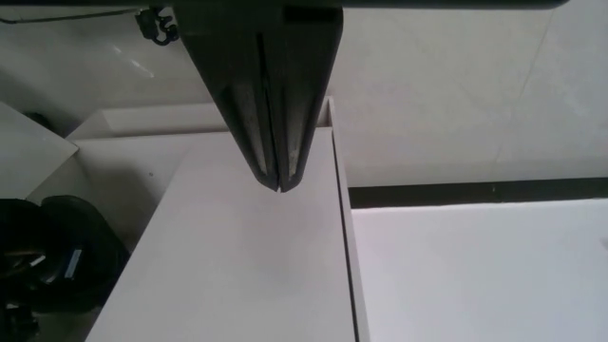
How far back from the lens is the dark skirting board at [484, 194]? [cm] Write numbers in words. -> fifty-nine centimetres
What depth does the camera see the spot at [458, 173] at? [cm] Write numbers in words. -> sixty centimetres
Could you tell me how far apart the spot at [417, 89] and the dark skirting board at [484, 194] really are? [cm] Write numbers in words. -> twenty-five centimetres
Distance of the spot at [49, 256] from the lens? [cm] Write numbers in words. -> twenty-eight centimetres
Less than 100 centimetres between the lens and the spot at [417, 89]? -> yes
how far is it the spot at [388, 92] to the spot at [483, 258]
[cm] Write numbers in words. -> thirty-one centimetres
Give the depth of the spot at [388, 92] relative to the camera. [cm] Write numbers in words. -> fifty-two centimetres
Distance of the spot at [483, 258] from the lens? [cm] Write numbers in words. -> fifty centimetres
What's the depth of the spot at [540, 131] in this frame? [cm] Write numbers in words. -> fifty-five centimetres
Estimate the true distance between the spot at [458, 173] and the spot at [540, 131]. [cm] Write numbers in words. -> fifteen centimetres
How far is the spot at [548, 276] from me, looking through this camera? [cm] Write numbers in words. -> forty-seven centimetres
